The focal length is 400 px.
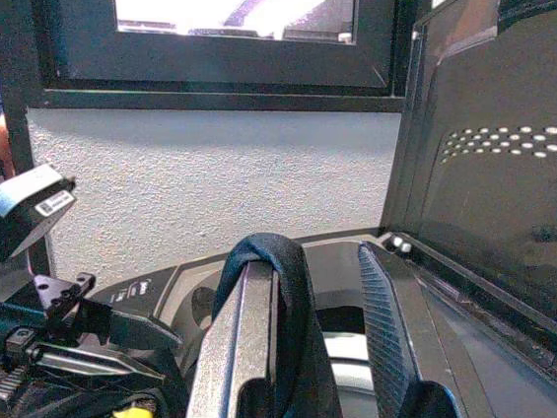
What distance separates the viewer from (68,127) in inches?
21.95

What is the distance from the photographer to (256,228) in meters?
0.680

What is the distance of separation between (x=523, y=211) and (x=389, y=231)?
184mm

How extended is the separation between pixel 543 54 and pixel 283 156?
1.362 ft

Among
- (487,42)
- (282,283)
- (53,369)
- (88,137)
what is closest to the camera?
(282,283)

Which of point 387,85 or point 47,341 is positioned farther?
point 387,85

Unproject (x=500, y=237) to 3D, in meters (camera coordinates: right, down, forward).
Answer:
(0.188, 0.024, 0.336)

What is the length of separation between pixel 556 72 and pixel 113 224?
0.575m

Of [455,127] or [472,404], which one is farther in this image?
[455,127]

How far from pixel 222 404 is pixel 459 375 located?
0.040 m

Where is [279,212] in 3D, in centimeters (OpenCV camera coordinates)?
(0.2, 0.6, 68.1)

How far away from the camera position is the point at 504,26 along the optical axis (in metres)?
0.326

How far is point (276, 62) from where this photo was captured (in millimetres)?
627

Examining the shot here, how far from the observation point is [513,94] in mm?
321

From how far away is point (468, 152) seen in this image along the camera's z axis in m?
0.376

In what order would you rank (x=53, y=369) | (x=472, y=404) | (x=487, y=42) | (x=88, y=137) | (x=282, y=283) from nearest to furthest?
(x=472, y=404), (x=282, y=283), (x=53, y=369), (x=487, y=42), (x=88, y=137)

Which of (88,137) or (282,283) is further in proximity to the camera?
(88,137)

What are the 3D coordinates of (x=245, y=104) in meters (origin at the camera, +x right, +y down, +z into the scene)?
(-0.051, -0.164, 0.619)

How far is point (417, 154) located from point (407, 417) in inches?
16.22

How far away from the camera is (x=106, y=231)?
61.5 cm

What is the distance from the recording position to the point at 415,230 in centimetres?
44.7

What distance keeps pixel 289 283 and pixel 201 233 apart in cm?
58.4

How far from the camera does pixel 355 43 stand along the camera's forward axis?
2.121 ft
